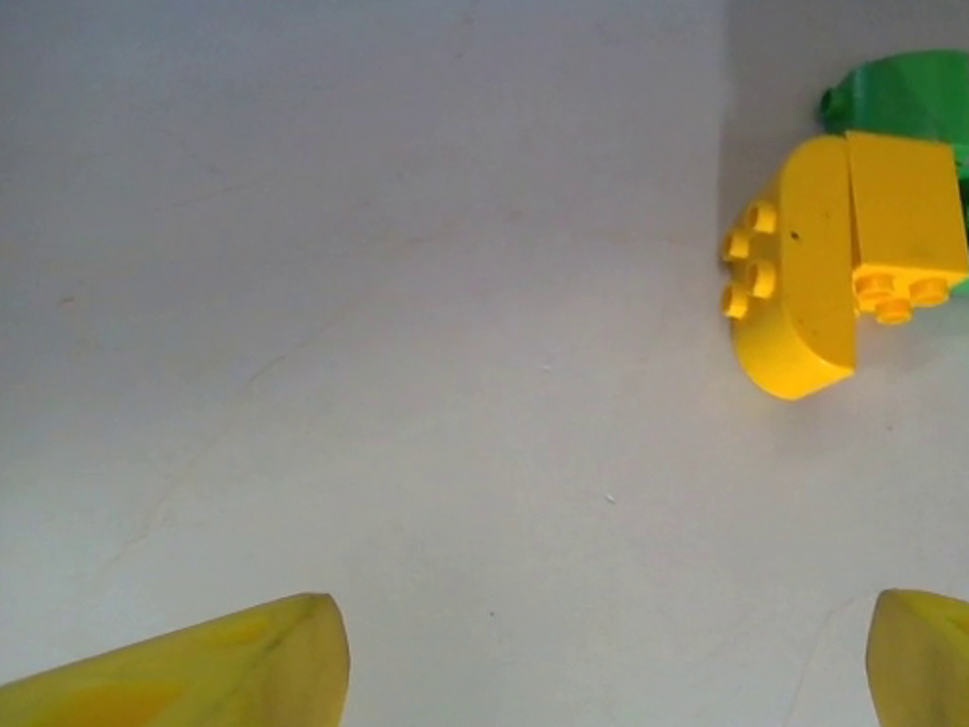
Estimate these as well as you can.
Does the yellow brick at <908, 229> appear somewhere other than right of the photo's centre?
No.

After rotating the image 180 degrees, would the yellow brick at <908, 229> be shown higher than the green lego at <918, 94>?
Yes.

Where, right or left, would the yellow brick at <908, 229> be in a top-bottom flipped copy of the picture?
Right.

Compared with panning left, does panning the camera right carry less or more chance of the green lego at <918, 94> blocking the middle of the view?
More.

